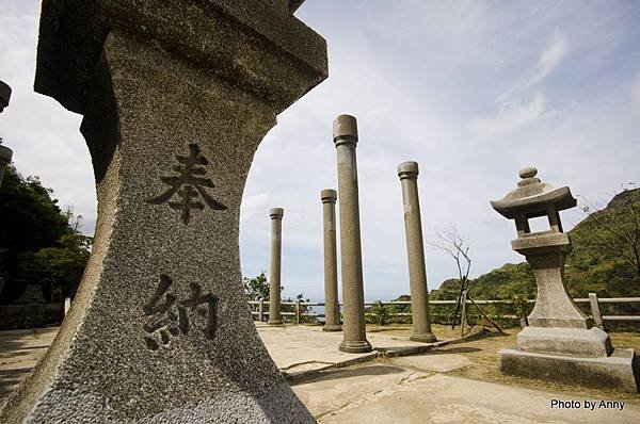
[request] distance the stone pillar base located at (565, 341) and the stone lantern located at (555, 308)
Use meters.
[reply] around 0.40 meters
[request] What's the biggest dimension of the stone lantern located at (555, 308) (meters)?
[reply] around 2.46 meters
[request] How long is the stone pillar base located at (565, 341) from one end to the other (meters)?
[reply] around 1.00 meters
[request] How long is the lantern roof cap located at (532, 197), measured along its longest visible side (meters)?
[reply] around 1.00 meters
